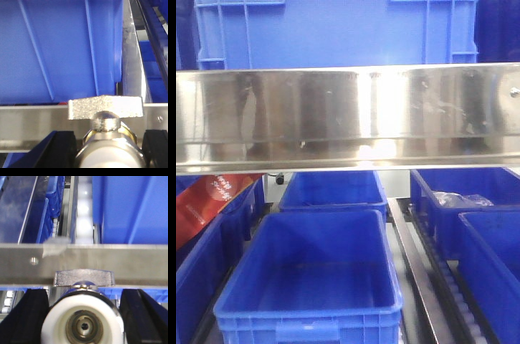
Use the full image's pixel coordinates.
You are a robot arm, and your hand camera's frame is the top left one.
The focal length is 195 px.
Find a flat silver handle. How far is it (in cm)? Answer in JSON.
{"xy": [104, 108], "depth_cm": 12.3}
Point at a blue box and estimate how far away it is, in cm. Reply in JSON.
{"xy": [42, 51], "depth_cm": 24.5}
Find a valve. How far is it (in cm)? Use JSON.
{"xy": [108, 160], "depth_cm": 8.9}
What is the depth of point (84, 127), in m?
0.273
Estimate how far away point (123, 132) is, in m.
0.115
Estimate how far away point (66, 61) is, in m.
0.254
